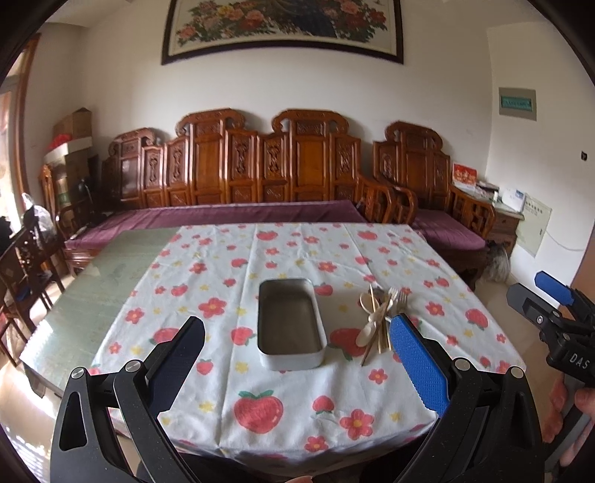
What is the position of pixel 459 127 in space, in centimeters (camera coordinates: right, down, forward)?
(137.8, -106.3, 135.5)

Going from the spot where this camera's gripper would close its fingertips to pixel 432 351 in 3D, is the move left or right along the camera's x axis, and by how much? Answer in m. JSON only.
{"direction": "right", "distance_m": 0.056}

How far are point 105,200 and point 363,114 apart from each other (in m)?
2.161

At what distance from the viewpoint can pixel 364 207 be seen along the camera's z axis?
1.361 metres

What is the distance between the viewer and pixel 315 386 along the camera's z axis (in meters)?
0.348

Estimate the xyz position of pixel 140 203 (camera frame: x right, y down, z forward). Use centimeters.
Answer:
(-122.8, -38.6, 145.1)

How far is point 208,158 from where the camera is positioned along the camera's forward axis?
1409mm

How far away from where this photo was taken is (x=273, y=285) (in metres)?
0.529

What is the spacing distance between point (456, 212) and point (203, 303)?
177.3 cm

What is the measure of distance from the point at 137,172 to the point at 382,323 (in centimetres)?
188.3

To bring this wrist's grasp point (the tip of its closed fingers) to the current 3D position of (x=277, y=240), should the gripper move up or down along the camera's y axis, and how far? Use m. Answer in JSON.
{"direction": "up", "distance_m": 0.080}

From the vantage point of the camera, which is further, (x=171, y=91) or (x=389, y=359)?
(x=171, y=91)

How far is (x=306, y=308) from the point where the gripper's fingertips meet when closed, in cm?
40.4

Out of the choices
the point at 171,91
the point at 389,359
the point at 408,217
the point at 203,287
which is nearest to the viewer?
the point at 389,359

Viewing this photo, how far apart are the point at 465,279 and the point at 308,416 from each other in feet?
4.722

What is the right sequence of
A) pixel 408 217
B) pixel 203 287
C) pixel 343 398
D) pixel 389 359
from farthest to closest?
pixel 408 217, pixel 203 287, pixel 389 359, pixel 343 398

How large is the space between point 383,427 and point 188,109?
1.910 m

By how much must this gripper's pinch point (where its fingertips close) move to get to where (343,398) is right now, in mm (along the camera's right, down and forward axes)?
(79, 214, 196)

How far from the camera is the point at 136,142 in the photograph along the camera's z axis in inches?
51.30

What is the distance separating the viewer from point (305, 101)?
1.325 meters

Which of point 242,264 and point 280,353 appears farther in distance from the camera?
point 242,264

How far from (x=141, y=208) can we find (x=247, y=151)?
94.8 cm

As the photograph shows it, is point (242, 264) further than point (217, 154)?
No

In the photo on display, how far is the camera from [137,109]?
1208mm

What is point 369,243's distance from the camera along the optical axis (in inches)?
31.66

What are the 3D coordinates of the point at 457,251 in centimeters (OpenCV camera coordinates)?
(91.5, -0.7, 108.0)

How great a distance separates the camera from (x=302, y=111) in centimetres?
132.7
